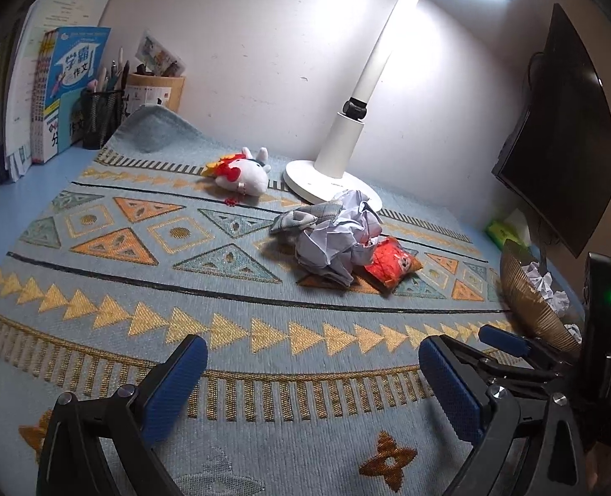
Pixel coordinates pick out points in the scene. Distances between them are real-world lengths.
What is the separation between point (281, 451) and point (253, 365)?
0.055 metres

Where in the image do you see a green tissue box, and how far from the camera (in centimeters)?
(507,231), 55.1 centimeters

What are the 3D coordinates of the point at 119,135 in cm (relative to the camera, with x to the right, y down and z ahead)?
(-26.1, -16.3, 26.4)

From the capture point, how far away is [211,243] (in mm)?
212

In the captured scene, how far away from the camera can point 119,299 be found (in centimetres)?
13.6

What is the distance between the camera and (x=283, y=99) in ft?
1.222

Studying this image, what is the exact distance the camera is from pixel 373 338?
18.7cm

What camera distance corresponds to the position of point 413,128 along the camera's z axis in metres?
0.427

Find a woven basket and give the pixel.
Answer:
[530,302]

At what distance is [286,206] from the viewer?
306 millimetres

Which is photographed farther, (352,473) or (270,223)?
(270,223)

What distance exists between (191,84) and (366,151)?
1.101ft

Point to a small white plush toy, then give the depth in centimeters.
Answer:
(245, 175), 26.6 centimeters

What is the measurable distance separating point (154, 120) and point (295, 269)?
0.292 metres

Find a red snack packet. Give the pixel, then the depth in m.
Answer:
[391, 265], 0.235 m

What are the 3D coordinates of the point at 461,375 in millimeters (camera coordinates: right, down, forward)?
(56, 45, 71)

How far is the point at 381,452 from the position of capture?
4.43 inches

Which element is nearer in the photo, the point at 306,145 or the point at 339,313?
the point at 339,313

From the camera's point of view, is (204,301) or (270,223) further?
(270,223)

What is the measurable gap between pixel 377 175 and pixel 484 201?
34.3 centimetres

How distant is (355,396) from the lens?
0.467 feet

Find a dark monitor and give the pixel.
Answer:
(563,152)
